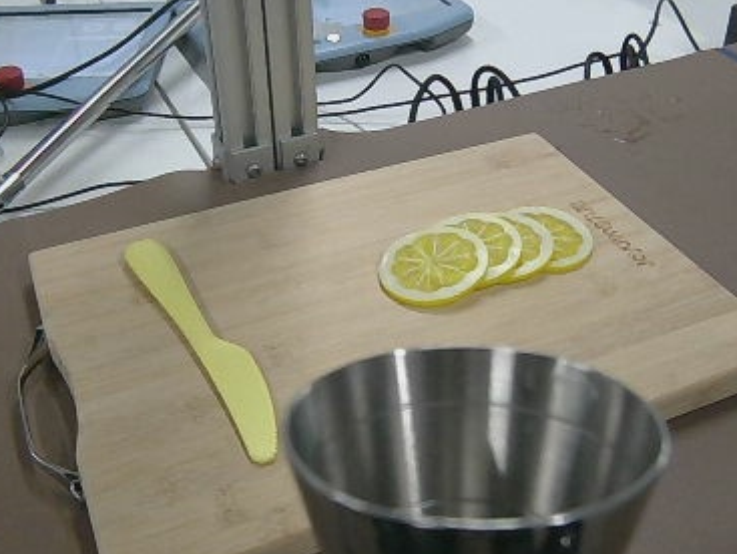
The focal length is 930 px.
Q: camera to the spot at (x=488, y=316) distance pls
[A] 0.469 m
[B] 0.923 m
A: [A] 0.469 m
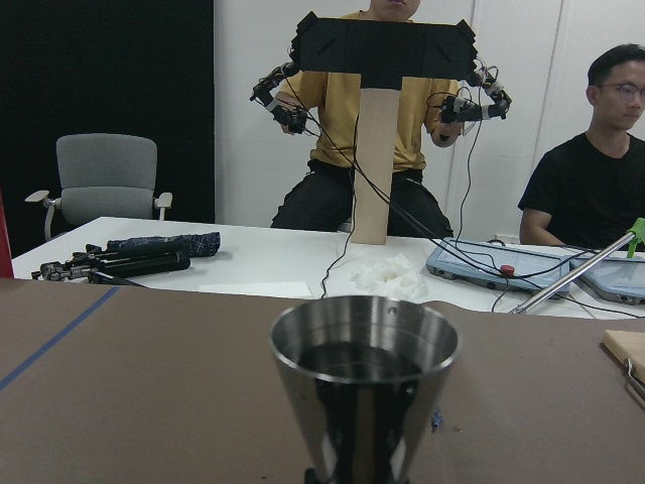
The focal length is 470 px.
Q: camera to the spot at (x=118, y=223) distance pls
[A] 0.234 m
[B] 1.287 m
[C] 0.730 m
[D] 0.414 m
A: [B] 1.287 m
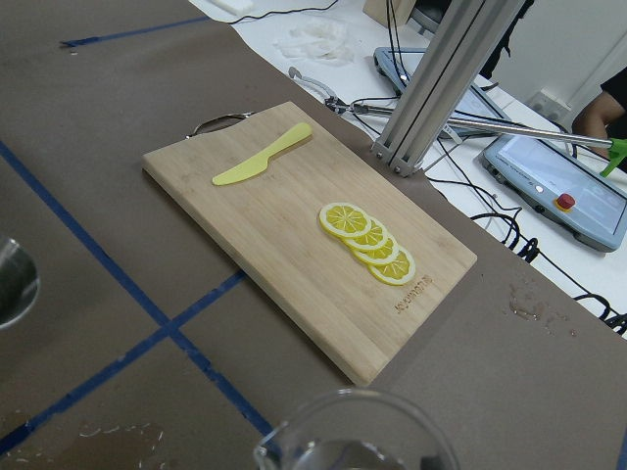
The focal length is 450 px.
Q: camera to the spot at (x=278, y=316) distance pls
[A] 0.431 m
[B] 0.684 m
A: [A] 0.431 m
